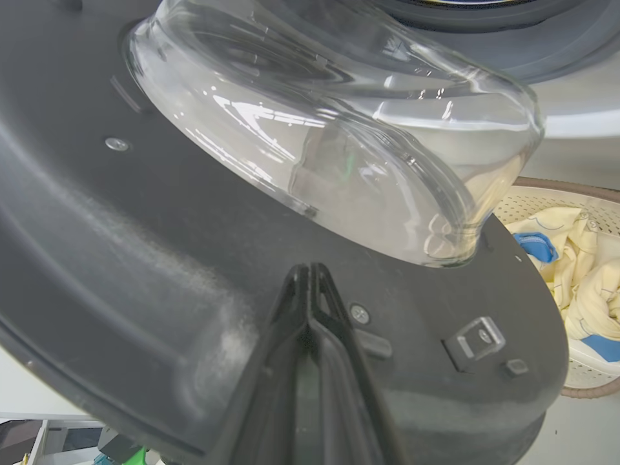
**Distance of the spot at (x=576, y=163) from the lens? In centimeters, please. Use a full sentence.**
Relative to the camera, the spot at (x=576, y=163) sits at a depth of 34.9 cm.

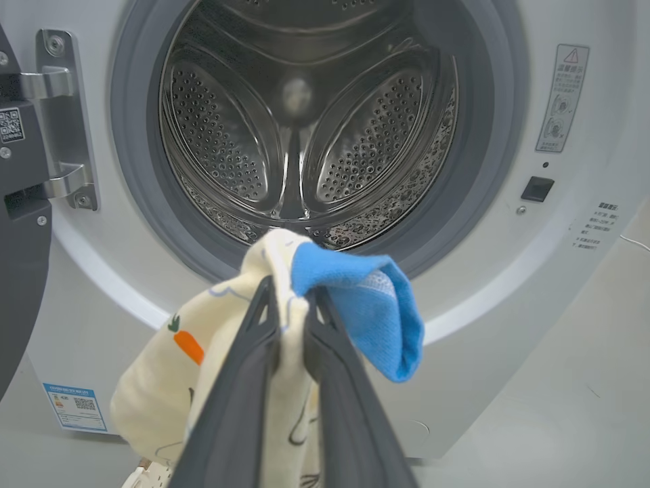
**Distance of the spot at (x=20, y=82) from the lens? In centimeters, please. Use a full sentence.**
Relative to the camera, the spot at (x=20, y=82) sits at a depth of 18.5 cm.

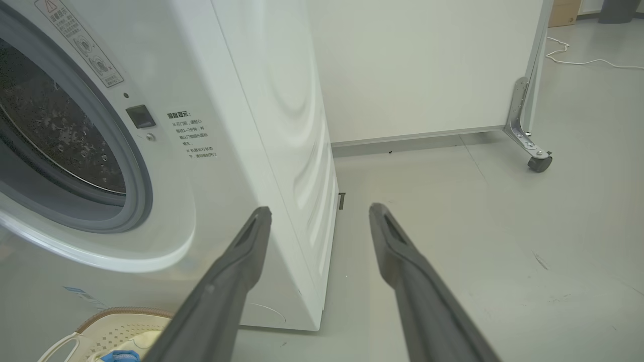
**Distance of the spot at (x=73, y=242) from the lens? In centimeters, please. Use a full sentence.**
Relative to the camera, the spot at (x=73, y=242) sits at a depth of 41.9 cm.

